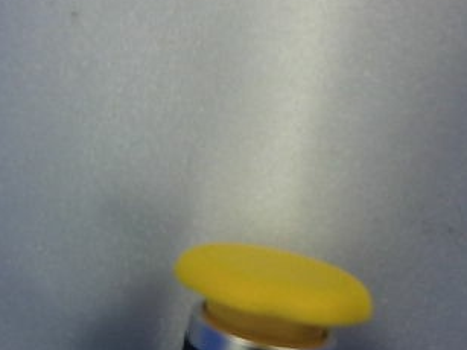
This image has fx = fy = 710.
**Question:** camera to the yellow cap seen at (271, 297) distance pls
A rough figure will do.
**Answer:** Approx. 14 cm

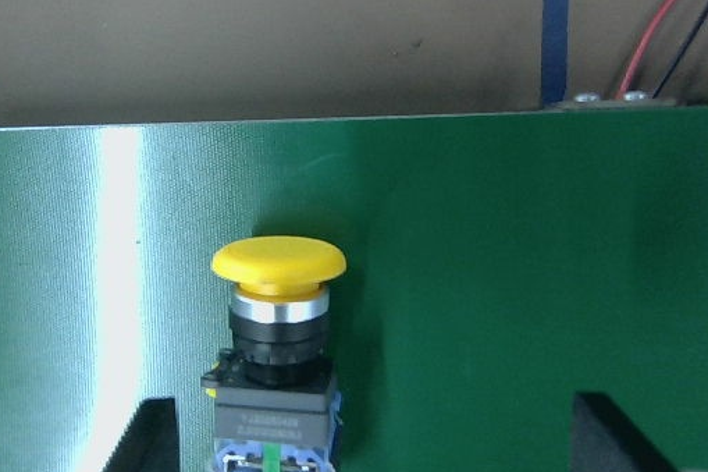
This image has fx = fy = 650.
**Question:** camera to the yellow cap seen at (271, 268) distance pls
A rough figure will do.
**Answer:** Approx. 19 cm

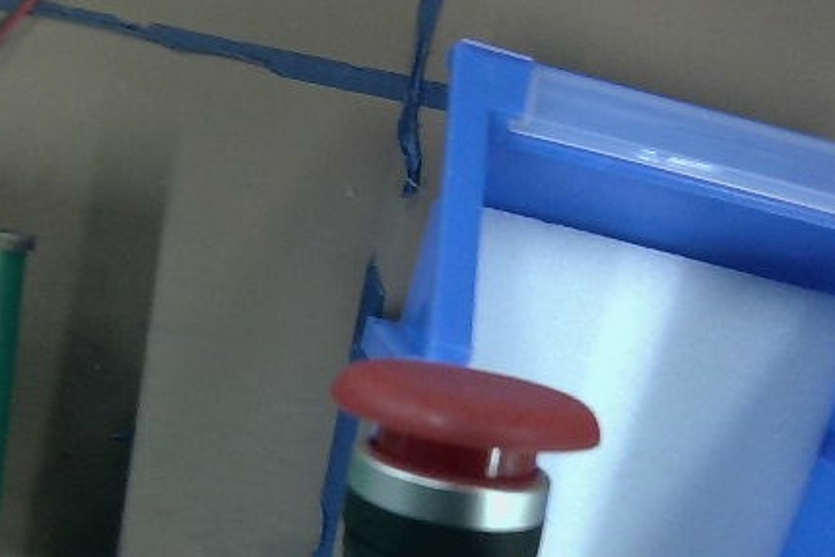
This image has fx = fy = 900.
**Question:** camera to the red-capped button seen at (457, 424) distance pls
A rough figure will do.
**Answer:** Approx. 13 cm

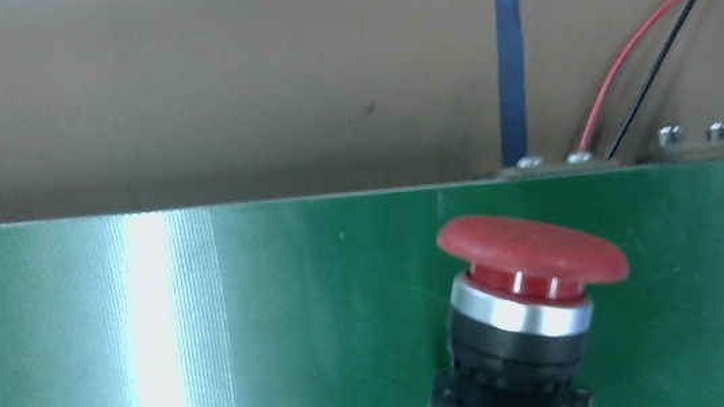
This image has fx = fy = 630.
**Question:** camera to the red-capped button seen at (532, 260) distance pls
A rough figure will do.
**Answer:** Approx. 13 cm

